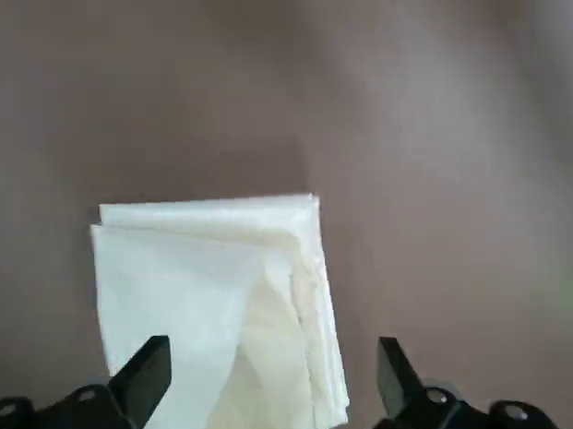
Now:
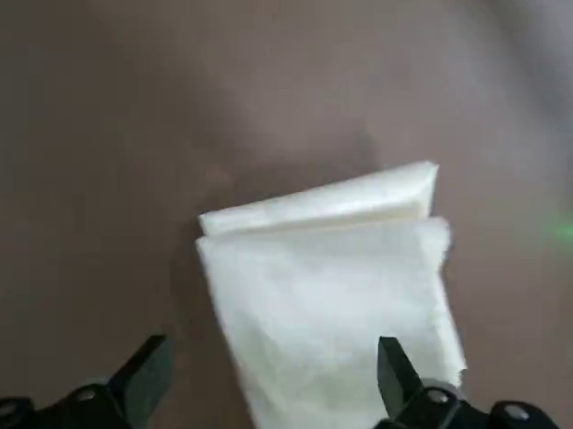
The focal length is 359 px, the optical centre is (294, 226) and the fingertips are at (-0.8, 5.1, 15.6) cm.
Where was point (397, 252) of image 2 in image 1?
[239, 274]
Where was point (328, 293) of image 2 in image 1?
[179, 299]
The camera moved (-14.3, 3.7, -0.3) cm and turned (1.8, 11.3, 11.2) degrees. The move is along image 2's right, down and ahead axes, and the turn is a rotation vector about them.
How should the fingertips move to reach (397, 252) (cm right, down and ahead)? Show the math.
Same point in image 1: (239, 274)
Lens distortion: small
With the camera's turn undone = (239, 274) rotated by (-1.8, -11.3, -11.2) degrees = (176, 306)
Shift in x = 176 - 397 = -221 px
Pixels from centre = 176 - 294 = -118 px
Depth = (focal length * move right - pixels from centre * move ahead) / shift = (359 * (-14.3) - (-118) * (-0.3)) / (-221) = (-5133.7 - 35.4) / (-221) = -5169.1 / (-221) = 23.4 cm
Right of the camera = (x - centre x) * depth / focal length = (397 - 294) * 23.4 / 359 = 6.7 cm
Down from the camera = (y - centre y) * depth / focal length = (252 - 226) * 23.4 / 359 = 1.7 cm
Offset = (right, down, depth) - fingertips = (6.7, 1.7, 23.4) - (-0.8, 5.1, 15.6) = (7.5, -3.4, 7.8) cm
Is that point where the fingertips would close? no
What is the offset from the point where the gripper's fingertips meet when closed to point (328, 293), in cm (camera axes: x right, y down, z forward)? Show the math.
Same point in image 1: (179, 299)
Lens distortion: small
With the camera's turn undone = (179, 299) rotated by (-1.8, -11.3, -11.2) degrees = (113, 348)
Shift in x = 113 - 328 = -215 px
Pixels from centre = 113 - 294 = -181 px
Depth = (focal length * move right - pixels from centre * move ahead) / shift = (359 * (-14.3) - (-181) * (-0.3)) / (-215) = (-5133.7 - 54.3) / (-215) = -5188 / (-215) = 24.1 cm
Right of the camera = (x - centre x) * depth / focal length = (328 - 294) * 24.1 / 359 = 2.3 cm
Down from the camera = (y - centre y) * depth / focal length = (293 - 226) * 24.1 / 359 = 4.5 cm
Offset = (right, down, depth) - fingertips = (2.3, 4.5, 24.1) - (-0.8, 5.1, 15.6) = (3.1, -0.6, 8.5) cm
Is that point where the fingertips would close? no
